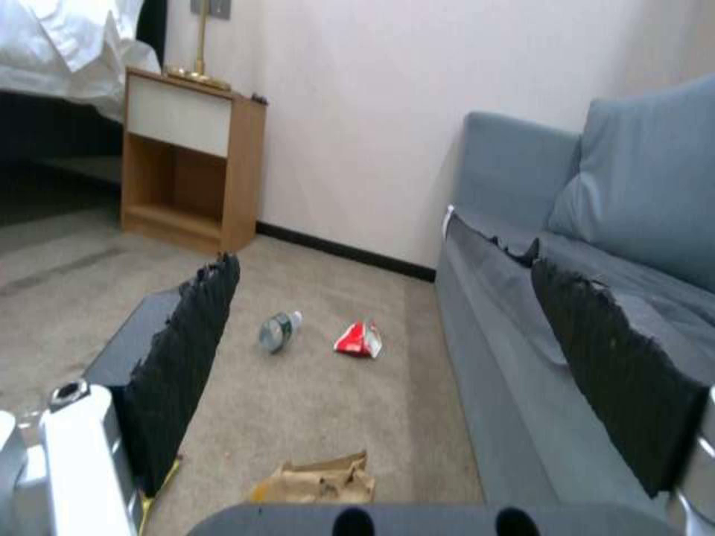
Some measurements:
Prompt: Does the bottle measure wider than 0.12 metres across? Yes or no?
Response: No.

Prompt: If I drew a straight line from the paper bag to the bottle, how long would it be (metres)?
Response: 0.388 metres.

